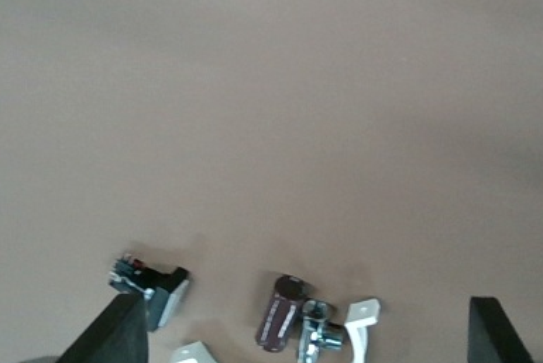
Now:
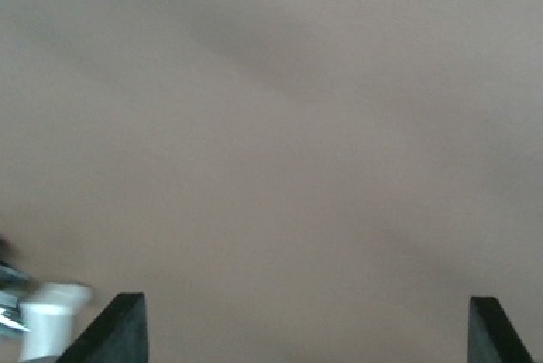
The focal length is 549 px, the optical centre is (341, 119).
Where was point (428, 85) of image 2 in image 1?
out of view
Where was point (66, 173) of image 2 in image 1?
[343, 219]
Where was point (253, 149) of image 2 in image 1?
[487, 159]
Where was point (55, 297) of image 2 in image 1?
[361, 313]
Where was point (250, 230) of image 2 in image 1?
[499, 220]
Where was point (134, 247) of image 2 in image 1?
[409, 259]
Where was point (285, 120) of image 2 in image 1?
[508, 130]
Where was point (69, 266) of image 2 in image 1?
[361, 287]
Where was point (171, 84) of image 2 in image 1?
[411, 130]
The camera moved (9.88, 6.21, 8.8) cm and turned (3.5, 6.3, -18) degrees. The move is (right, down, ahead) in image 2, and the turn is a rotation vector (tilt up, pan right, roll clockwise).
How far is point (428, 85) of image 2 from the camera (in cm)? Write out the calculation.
Same point in image 1: out of view, so can't triangulate
Depth by eye: about 30.7 cm
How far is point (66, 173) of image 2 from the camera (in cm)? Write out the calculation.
Same point in image 1: (343, 219)
Lens distortion: small
Corrected for the turn = (343, 219) rotated by (-3.5, -6.3, 18) degrees = (246, 241)
Disparity in x = 246 - 66 = 180 px
Pixels from centre = 246 - 341 = -95 px
Depth = (focal length * move right - pixels from centre * move ahead) / disparity = (549 * 9.88 - (-95) * 8.8) / 180 = (5424.12 - (-836)) / 180 = 6260.12 / 180 = 34.8 cm
